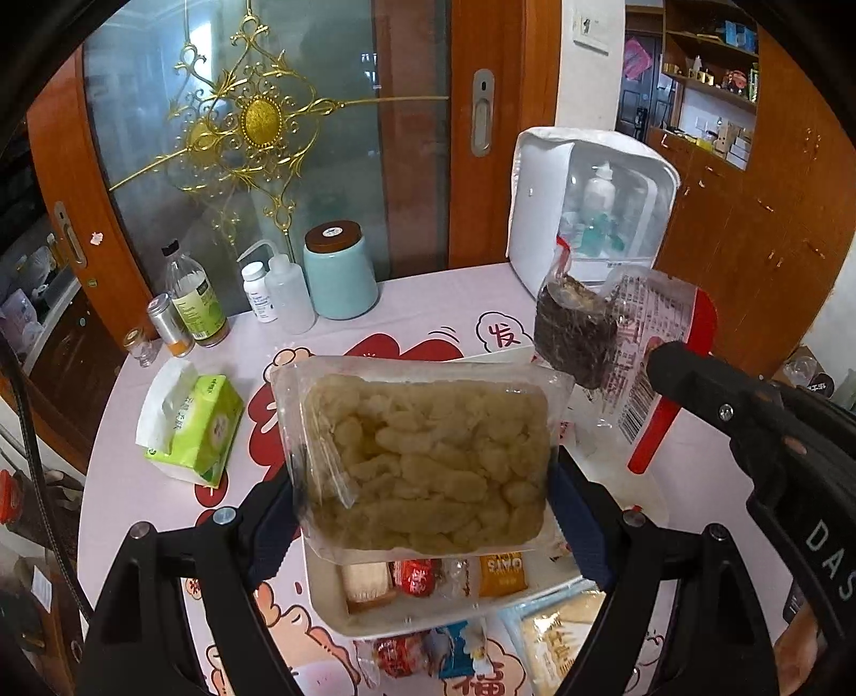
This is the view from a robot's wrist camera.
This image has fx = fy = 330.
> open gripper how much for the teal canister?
10.2 centimetres
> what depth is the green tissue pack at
32.4 centimetres
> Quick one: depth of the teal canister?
44.8 centimetres
